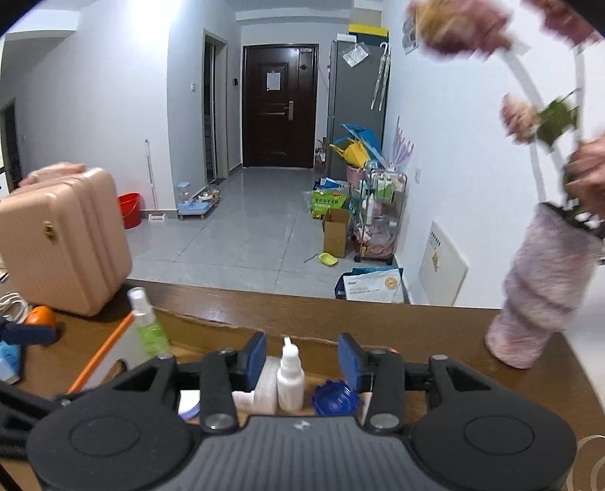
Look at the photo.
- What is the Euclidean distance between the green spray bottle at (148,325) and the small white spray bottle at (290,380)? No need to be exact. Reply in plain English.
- Going straight from the green spray bottle at (148,325) to the small white spray bottle at (290,380) covers 17 centimetres.
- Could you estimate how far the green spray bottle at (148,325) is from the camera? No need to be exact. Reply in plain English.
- The green spray bottle at (148,325) lies at roughly 28 centimetres from the camera.
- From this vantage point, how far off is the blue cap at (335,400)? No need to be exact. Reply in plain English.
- The camera is separated from the blue cap at (335,400) by 29 centimetres.
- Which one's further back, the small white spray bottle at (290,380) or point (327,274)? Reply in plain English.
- Checking the small white spray bottle at (290,380) against point (327,274), the farther from the camera turns out to be point (327,274).
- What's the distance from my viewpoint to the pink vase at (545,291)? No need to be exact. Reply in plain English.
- The camera's distance to the pink vase at (545,291) comes out to 26 centimetres.
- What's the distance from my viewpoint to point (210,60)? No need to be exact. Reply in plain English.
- The estimated depth of point (210,60) from the camera is 268 centimetres.
